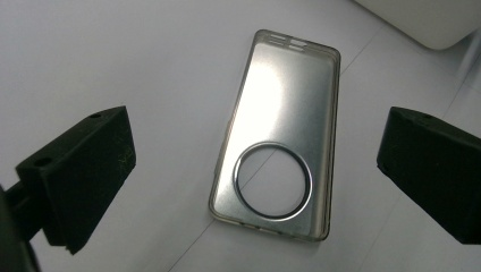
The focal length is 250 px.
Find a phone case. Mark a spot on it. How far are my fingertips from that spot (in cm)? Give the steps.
Where the fingertips would meet: pixel (251, 125), depth ≈ 10.8 cm
Phone case: pixel (278, 153), depth ≈ 18.5 cm
Ahead = object depth − fingertip depth = 18.5 − 10.8 = 7.7 cm
Right of the fingertips ≈ 2.4 cm
Down from the fingertips ≈ 1.8 cm
Distance = √(ahead² + right² + down²) = √(7.7² + 2.4² + 1.8²) = 8.3 cm
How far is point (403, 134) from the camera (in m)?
0.08
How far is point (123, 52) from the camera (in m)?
0.20
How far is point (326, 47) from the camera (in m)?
0.23
